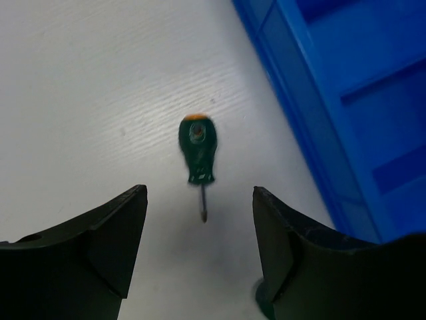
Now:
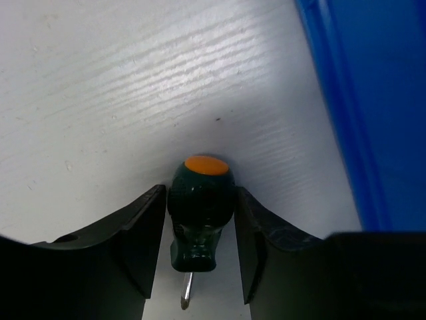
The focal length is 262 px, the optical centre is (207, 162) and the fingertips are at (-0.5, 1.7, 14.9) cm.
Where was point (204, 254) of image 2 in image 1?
[206, 173]
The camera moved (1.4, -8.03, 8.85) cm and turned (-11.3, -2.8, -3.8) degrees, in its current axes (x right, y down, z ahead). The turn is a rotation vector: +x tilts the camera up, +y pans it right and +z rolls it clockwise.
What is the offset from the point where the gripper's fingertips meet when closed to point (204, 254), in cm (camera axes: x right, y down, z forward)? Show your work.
In image 1: (206, 173)
Lens distortion: small
Corrected for the turn = (206, 173) rotated by (11.3, 2.8, 3.8) degrees = (220, 121)
Shift in y = 121 - 254 = -133 px
Pixels from centre = 121 - 162 = -41 px
Depth = (focal length × move down - pixels from centre × move ahead) / shift = (262 × (-8.03) - (-41) × 8.85) / (-133) = (-2103.86 - (-362.85)) / (-133) = -1741.01 / (-133) = 13.1 cm
Right of the camera = (x - centre x) × depth / focal length = (204 - 207) × 13.1 / 262 = -0.1 cm
Down from the camera = (y - centre y) × depth / focal length = (254 - 162) × 13.1 / 262 = 4.6 cm
Offset = (right, down, depth) - fingertips = (-0.1, 4.6, 13.1) - (-0.5, 1.7, 14.9) = (0.4, 2.9, -1.8) cm
Is that point where the fingertips would close? maybe
